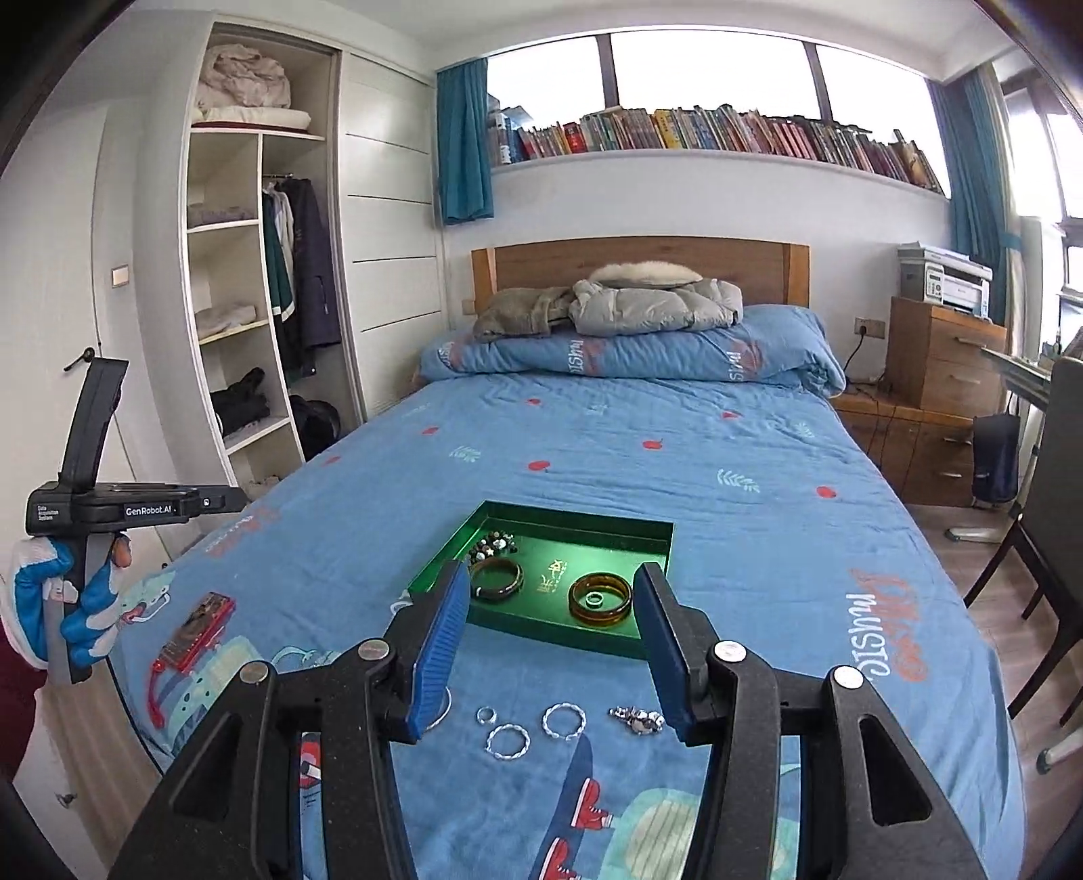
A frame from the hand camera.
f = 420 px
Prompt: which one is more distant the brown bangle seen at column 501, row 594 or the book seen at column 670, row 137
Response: book

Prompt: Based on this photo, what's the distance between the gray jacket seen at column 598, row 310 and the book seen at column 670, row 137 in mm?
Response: 1001

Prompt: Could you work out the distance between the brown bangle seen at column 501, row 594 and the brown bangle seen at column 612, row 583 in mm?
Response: 137

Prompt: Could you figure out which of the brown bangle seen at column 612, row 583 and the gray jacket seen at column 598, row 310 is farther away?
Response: gray jacket

